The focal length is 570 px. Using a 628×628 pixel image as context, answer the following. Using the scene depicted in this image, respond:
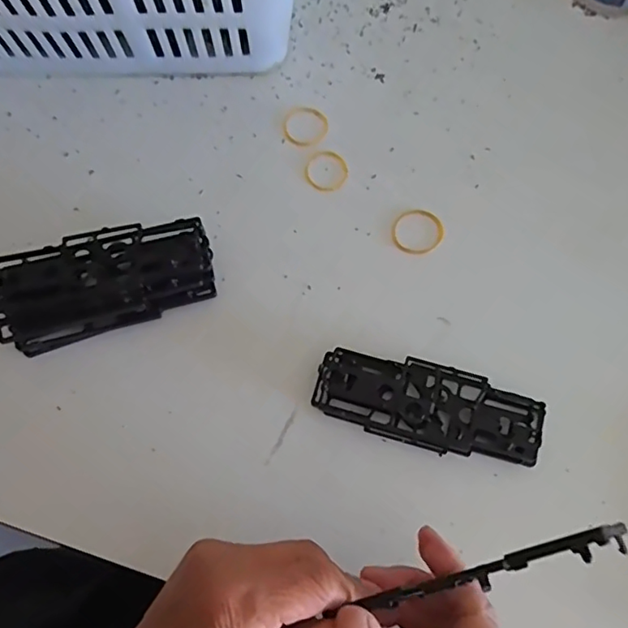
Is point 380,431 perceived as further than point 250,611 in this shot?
Yes

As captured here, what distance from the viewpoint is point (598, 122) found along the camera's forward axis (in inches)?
15.86

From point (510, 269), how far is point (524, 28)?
0.197 meters

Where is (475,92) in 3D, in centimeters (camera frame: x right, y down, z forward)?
(11.3, -15.4, 41.6)

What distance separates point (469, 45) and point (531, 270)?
18.3 centimetres

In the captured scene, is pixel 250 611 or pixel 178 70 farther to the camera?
pixel 178 70

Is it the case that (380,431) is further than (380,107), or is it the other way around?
(380,107)

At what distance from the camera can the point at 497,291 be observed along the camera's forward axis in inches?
13.98

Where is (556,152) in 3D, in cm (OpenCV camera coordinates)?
(16.3, -10.7, 39.5)

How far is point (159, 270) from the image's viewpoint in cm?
33.2

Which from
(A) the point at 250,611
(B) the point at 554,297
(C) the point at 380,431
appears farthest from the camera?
(B) the point at 554,297

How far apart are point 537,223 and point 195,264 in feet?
0.717

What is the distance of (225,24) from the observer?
14.90 inches

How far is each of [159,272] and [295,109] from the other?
0.164 m

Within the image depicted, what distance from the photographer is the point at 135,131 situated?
406mm

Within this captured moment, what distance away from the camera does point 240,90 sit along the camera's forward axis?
423mm

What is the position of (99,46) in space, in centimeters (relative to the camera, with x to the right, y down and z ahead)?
(-14.4, -17.9, 40.0)

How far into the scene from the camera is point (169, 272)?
0.333 metres

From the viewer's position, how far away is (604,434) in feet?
1.036

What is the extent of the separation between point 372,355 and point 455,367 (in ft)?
0.157

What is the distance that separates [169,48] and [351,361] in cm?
24.8

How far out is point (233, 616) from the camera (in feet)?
0.658

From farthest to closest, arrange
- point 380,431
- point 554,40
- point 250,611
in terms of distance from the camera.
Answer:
point 554,40 > point 380,431 > point 250,611
